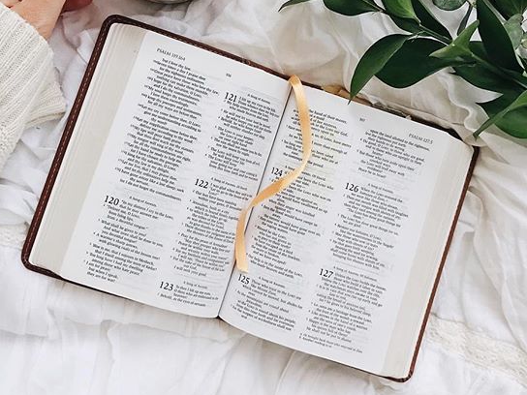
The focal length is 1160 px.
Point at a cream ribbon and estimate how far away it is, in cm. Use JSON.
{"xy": [279, 181], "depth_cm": 78.4}
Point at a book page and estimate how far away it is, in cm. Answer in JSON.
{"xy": [174, 177], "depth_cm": 79.4}
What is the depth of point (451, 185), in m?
0.795
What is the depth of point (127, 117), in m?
0.793
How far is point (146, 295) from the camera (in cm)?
79.5
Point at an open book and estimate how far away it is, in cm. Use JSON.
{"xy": [209, 167], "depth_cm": 79.5}
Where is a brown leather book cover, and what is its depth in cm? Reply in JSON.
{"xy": [223, 53], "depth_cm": 80.0}
